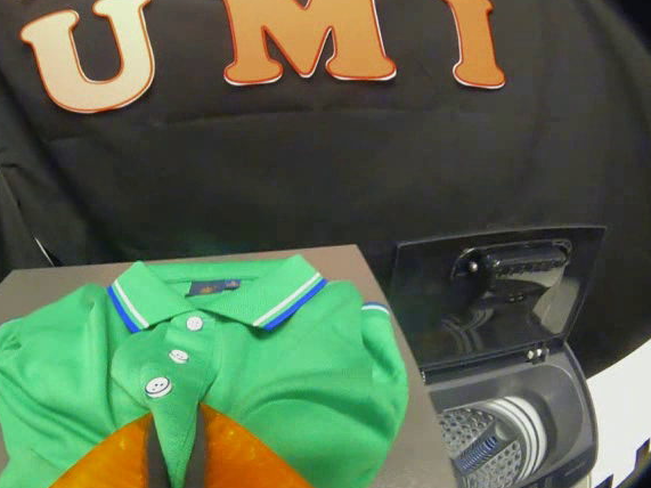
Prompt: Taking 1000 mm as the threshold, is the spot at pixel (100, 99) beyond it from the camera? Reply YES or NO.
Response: NO

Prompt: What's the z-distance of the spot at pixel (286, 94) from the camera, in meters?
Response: 0.753 m

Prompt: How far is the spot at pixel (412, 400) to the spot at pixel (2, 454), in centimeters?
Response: 26.7 cm

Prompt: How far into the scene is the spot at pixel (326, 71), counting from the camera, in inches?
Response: 29.1 in

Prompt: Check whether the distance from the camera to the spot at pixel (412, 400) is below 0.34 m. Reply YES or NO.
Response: YES

